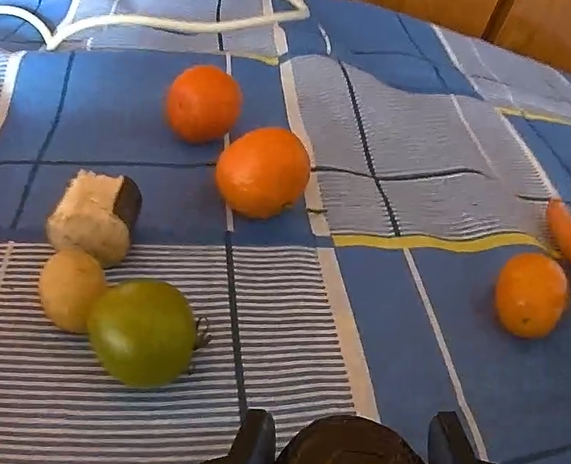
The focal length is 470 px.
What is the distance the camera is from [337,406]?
144 mm

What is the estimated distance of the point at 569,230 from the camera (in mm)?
222

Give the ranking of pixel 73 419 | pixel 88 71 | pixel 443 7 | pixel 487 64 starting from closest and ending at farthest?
1. pixel 73 419
2. pixel 88 71
3. pixel 487 64
4. pixel 443 7

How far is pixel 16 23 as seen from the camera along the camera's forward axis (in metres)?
0.310

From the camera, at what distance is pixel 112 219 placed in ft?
0.506

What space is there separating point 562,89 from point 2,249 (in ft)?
1.673

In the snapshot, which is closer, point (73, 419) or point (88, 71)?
point (73, 419)

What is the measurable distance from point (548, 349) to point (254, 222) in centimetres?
14.2

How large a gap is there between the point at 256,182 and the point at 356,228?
0.175 feet

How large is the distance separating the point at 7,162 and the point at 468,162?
260mm

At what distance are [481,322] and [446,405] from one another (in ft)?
0.156

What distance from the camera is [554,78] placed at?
43.8 centimetres

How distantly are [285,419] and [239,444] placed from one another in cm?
4.5

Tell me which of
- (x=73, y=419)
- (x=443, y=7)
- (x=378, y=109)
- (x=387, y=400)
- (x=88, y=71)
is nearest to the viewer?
(x=73, y=419)

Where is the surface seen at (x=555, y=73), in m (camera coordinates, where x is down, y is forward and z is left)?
(-0.197, 0.453, -0.303)

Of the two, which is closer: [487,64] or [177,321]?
[177,321]

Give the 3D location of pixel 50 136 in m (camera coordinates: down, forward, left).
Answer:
(-0.053, 0.217, 0.123)

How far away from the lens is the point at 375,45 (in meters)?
0.355

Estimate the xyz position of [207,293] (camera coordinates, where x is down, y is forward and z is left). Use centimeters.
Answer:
(2.2, 16.9, 2.9)

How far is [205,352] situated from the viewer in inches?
5.96

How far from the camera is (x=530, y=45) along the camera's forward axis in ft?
1.589

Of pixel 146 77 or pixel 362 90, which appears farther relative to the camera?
pixel 362 90

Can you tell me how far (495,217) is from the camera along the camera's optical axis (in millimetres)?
237
